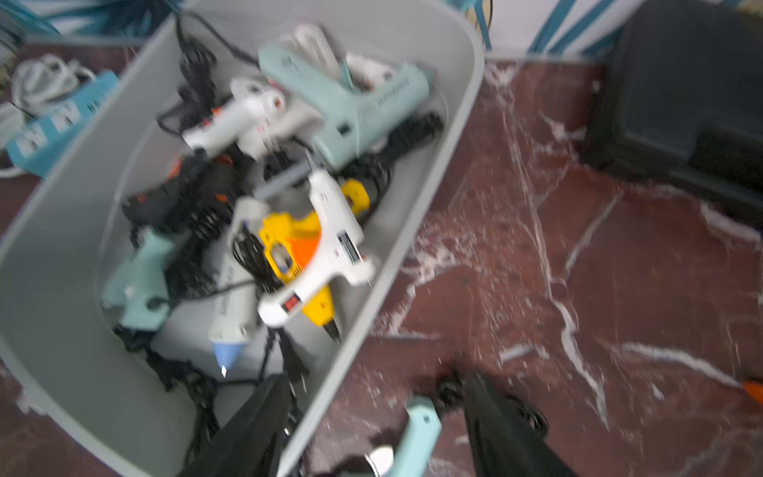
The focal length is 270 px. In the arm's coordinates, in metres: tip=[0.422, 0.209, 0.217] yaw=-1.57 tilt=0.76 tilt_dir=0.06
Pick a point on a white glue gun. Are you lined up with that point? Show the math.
White glue gun: pixel (337, 259)
Going straight down, the gripper lands at: (386, 345)
Gap right in the image ~ -0.043 m
Gap up in the image ~ 0.071 m
Image right, in the arm's axes = (cos(yaw), sin(yaw)) = (cos(-1.57), sin(-1.57)) = (0.001, -1.000)
Image up, in the arm's axes = (-sin(yaw), cos(yaw)) = (1.000, 0.001)
Move = gap right * image right + gap up * image up = -0.043 * (0.001, -1.000) + 0.071 * (1.000, 0.001) = (0.071, 0.043) m
New position = tip + move = (0.422, 0.209) + (0.071, 0.043) = (0.493, 0.252) m
Distance to move = sqrt(0.071**2 + 0.043**2) = 0.083 m
Lined up (within 0.02 m)? 0.083 >= 0.02, so no
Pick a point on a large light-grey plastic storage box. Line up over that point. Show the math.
Large light-grey plastic storage box: pixel (99, 390)
Going straight down, the gripper lands at: (386, 345)
Gap right in the image ~ -0.252 m
Gap up in the image ~ -0.035 m
Image right, in the arm's axes = (cos(yaw), sin(yaw)) = (cos(-1.57), sin(-1.57)) = (0.001, -1.000)
Image up, in the arm's axes = (-sin(yaw), cos(yaw)) = (1.000, 0.001)
Move = gap right * image right + gap up * image up = -0.252 * (0.001, -1.000) + (-0.035) * (1.000, 0.001) = (-0.035, 0.252) m
New position = tip + move = (0.422, 0.209) + (-0.035, 0.252) = (0.387, 0.461) m
Distance to move = sqrt((-0.035)**2 + 0.252**2) = 0.254 m
Lined up before moving (within 0.02 m)? 0.254 >= 0.02, so no
